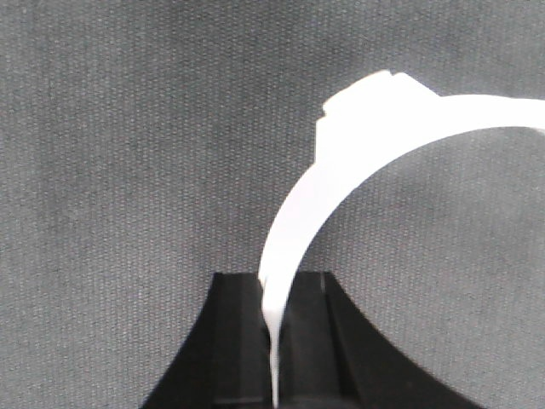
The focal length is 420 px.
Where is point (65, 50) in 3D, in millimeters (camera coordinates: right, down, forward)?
(-81, -55, 167)

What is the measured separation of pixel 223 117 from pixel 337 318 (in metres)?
0.106

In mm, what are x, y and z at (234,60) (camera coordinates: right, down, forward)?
(-15, -52, 169)

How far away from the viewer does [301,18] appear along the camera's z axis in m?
0.167

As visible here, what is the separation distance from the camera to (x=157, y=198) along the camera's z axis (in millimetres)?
178

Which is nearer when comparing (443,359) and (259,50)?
(259,50)

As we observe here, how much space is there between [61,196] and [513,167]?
190 mm

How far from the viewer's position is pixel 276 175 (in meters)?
0.178

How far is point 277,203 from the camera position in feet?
0.588

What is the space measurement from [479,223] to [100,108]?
166 millimetres

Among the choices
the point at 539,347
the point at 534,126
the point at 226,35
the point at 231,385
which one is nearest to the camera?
the point at 231,385

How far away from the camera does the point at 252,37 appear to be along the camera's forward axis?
16.8 centimetres

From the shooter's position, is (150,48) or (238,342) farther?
(150,48)

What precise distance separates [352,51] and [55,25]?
0.117m

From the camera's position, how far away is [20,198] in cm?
17.7

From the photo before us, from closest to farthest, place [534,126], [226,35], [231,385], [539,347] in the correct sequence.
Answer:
[231,385], [534,126], [226,35], [539,347]

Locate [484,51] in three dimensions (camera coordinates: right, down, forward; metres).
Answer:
(0.086, -0.056, 0.171)

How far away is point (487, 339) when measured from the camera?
192 mm

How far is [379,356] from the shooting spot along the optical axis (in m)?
0.078

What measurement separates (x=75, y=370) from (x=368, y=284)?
13.6 cm

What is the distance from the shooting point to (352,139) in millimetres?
108

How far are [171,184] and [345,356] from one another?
0.388 ft

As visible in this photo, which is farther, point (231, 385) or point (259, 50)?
point (259, 50)
